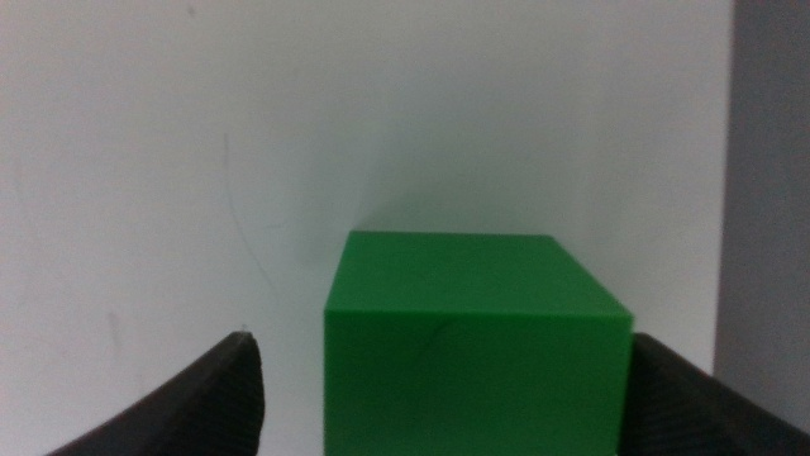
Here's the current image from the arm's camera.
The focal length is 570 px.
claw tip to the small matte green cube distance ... 0.03 m
